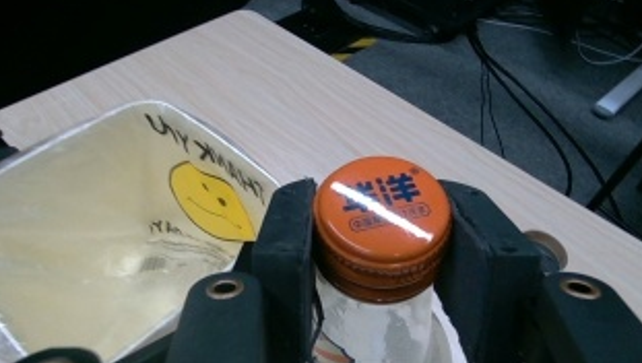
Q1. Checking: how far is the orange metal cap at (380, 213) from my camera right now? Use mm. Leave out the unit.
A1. 86

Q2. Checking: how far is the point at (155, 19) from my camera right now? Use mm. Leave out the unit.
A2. 1412

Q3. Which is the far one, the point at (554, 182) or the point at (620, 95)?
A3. point at (620, 95)

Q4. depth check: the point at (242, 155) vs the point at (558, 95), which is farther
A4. point at (558, 95)

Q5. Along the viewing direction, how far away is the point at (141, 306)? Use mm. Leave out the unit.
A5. 357

